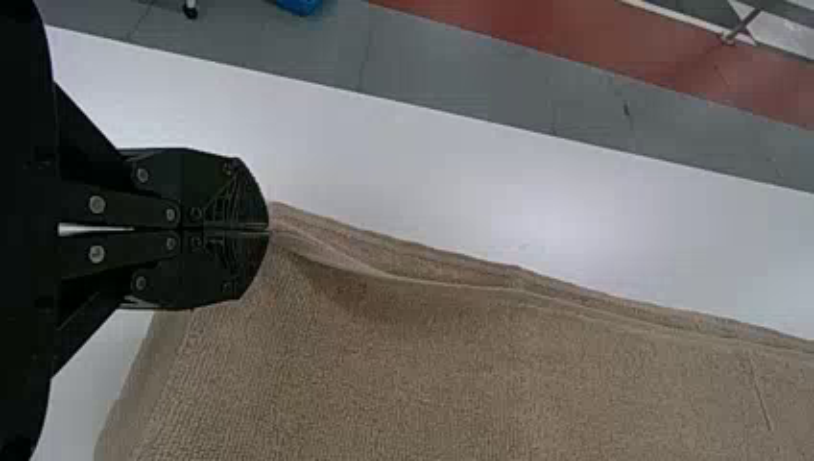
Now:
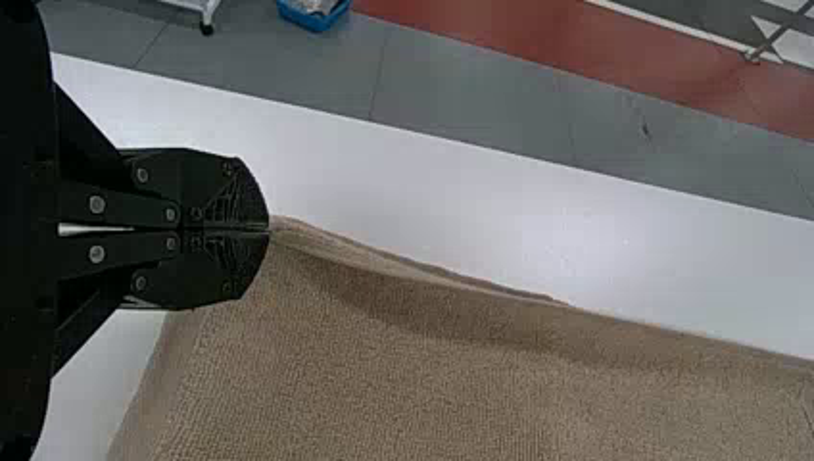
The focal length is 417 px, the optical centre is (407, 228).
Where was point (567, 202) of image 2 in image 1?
[558, 167]
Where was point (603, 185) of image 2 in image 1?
[590, 151]
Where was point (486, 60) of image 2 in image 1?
[471, 42]
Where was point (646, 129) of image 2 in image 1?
[626, 110]
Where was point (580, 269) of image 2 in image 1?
[572, 224]
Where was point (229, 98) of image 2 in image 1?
[253, 74]
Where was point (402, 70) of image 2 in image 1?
[389, 52]
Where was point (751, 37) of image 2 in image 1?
[727, 19]
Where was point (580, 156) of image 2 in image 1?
[564, 136]
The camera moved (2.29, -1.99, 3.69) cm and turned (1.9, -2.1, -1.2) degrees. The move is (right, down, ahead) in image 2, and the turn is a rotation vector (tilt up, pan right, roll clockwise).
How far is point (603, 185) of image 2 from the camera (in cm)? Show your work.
Match in image 1: (590, 151)
Lens distortion: small
Corrected for the turn = (590, 151) rotated by (-1.9, 2.1, 1.2) degrees = (609, 168)
Disparity in y = 168 - 185 = -17 px
Pixels from centre = 168 - 228 = -60 px
Depth = (focal length * move down - pixels from centre * move ahead) / disparity = (417 * (-1.99) - (-60) * 3.69) / (-17) = (-829.83 - (-221.4)) / (-17) = -608.43 / (-17) = 35.8 cm
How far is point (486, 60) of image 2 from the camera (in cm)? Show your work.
Match in image 1: (471, 42)
Lens distortion: small
Corrected for the turn = (471, 42) rotated by (-1.9, 2.1, 1.2) degrees = (489, 59)
Disparity in x = 489 - 486 = 3 px, too small to triangulate
Depth by eye: about 188.9 cm
